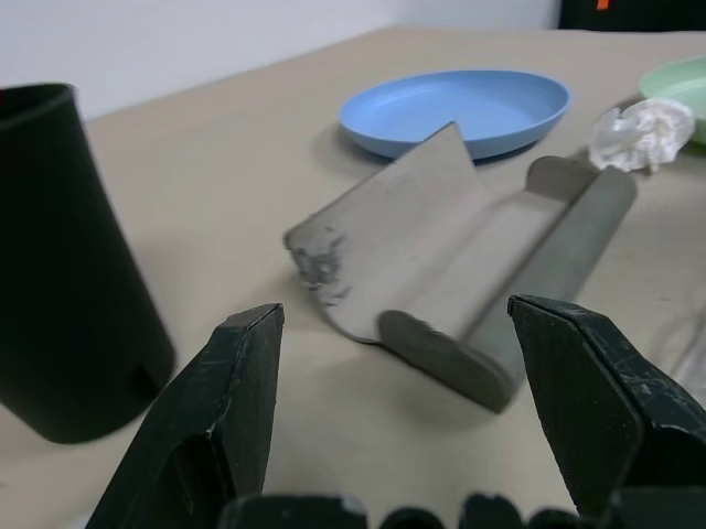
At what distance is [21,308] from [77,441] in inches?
2.57

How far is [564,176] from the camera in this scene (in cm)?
23.7

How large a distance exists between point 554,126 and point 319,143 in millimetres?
177

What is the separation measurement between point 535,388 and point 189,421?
0.229 feet

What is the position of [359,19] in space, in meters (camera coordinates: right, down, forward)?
(0.017, -0.461, 0.778)

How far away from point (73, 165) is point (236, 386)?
97mm

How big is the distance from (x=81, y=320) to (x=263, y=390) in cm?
8.7

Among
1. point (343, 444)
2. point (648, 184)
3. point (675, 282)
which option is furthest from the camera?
point (648, 184)

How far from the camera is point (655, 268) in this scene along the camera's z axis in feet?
0.65

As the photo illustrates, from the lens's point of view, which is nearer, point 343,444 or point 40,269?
point 40,269

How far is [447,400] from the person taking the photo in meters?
0.15

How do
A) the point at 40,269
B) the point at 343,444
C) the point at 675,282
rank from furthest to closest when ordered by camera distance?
the point at 675,282, the point at 343,444, the point at 40,269

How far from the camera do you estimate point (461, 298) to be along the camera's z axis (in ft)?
0.63

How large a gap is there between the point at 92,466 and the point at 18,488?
0.079 ft

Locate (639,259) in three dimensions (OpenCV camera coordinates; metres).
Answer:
(0.139, -0.005, 0.204)

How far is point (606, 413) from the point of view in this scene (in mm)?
66

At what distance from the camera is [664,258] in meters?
0.20

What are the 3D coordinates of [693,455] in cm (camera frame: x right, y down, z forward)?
(4.7, 2.5, 5.8)

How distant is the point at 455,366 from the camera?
15.2cm

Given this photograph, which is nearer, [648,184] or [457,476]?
[457,476]

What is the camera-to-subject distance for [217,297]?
214mm

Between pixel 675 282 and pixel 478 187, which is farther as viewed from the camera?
pixel 478 187

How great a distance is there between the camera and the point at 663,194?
243mm
